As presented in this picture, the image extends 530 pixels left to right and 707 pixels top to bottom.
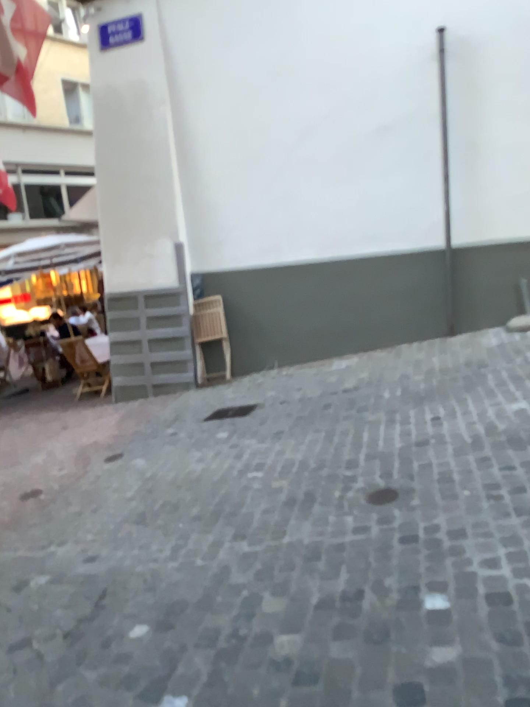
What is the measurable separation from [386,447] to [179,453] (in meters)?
1.77

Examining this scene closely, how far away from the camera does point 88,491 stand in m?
4.30

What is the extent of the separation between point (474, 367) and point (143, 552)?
306 cm

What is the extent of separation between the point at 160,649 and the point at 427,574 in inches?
42.7

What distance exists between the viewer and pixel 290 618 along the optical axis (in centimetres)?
226

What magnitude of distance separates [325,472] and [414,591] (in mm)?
1368

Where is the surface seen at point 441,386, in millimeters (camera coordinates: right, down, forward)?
(1399, 322, 4590)

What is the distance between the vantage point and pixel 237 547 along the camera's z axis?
9.55 ft

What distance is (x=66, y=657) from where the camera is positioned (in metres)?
2.32

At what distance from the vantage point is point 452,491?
2.91 meters

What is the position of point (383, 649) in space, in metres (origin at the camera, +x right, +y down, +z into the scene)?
(0.41, 1.02, 1.97)

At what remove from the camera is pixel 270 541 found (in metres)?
2.89

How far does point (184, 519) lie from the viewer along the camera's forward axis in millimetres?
3395

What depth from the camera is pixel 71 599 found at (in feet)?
9.22

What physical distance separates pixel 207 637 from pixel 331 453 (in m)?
1.82

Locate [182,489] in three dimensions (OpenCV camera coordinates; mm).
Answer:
(-543, 952, 3885)

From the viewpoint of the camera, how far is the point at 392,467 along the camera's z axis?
134 inches
